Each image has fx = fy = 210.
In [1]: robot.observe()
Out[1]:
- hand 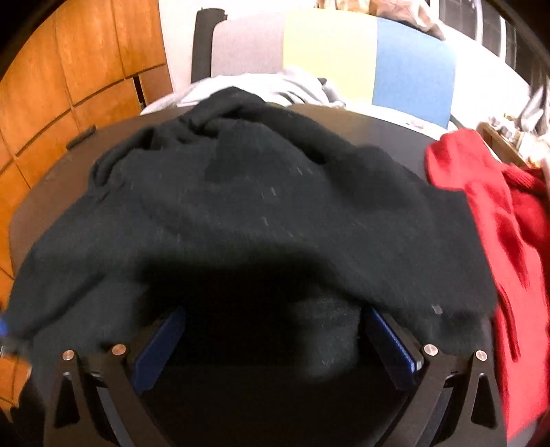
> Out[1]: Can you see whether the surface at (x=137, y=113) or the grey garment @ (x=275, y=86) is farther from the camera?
the surface at (x=137, y=113)
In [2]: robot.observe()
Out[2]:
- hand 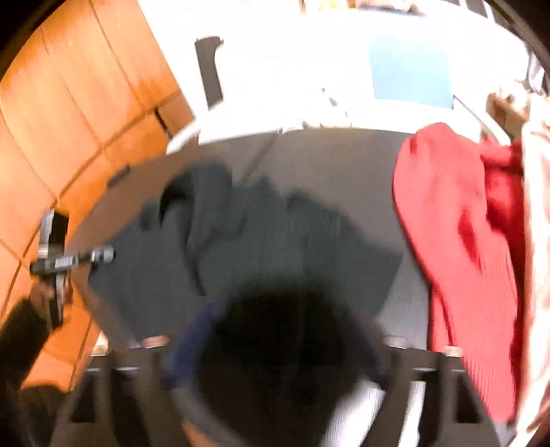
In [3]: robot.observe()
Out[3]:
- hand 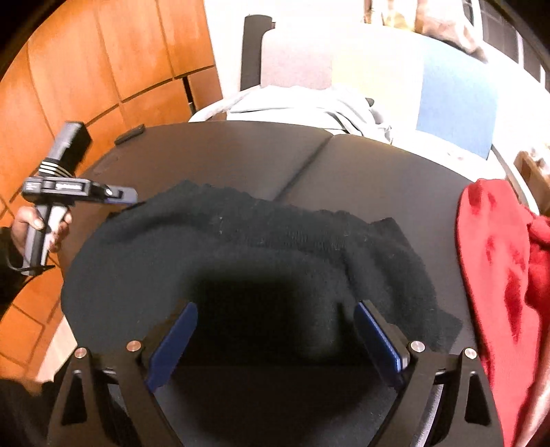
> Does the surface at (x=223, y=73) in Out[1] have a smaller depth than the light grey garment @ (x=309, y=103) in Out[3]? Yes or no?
no
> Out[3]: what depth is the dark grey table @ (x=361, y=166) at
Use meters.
about 0.32 m
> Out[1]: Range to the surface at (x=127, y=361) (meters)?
about 0.05 m
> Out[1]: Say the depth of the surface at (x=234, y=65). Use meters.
about 0.72 m
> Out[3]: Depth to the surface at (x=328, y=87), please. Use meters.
about 0.74 m
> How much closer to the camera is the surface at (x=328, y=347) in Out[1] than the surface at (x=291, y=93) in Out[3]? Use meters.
0.61 m
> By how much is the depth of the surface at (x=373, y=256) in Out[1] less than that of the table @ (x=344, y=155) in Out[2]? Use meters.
0.22 m
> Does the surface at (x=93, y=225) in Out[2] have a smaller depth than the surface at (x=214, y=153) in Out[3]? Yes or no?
no
